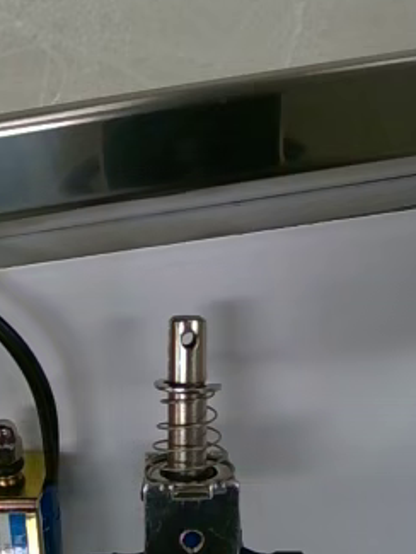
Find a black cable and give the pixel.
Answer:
[19, 341]

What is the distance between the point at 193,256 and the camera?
10.9 cm

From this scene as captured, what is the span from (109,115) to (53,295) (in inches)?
1.73

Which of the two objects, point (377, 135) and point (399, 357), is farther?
point (399, 357)

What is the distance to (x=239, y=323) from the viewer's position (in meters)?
0.113

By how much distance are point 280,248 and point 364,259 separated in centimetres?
1.4

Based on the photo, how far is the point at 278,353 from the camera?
0.115 meters

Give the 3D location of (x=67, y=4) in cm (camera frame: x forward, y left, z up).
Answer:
(10.1, 2.2, 4.2)

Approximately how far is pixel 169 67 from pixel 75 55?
0.015 metres

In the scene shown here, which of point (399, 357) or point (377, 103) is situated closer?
point (377, 103)

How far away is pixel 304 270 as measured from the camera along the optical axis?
0.111 m

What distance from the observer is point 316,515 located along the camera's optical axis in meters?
0.123

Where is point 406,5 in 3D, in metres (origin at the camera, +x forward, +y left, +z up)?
(0.102, -0.031, 0.042)

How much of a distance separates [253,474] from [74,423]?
0.033 m

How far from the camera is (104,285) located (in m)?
0.110

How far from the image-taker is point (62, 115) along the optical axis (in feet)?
0.247

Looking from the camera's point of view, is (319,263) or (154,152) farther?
(319,263)

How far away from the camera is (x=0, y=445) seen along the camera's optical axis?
0.108 m
